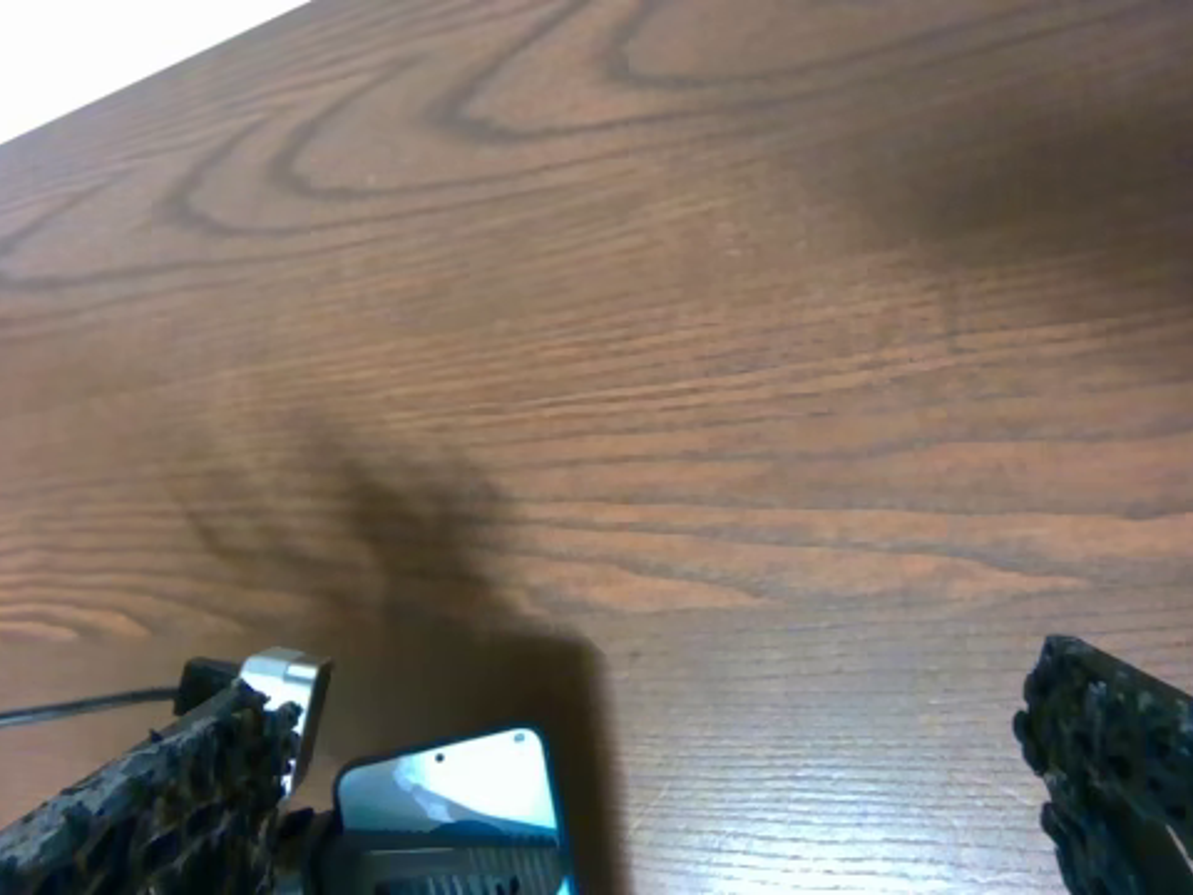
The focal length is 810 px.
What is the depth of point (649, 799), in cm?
31.1
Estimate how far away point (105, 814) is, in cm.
6.5
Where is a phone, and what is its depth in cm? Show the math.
Position in the image: (448, 811)
Opposite edges: (336, 810), (557, 810)
Size in pixels = 557 − 336 = 221 px
Actual size ≈ 8.1 cm
Distance = focal length × actual size ÷ size in pixels = 810 × 8.1 ÷ 221 = 29.7 cm
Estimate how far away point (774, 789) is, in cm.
29.3
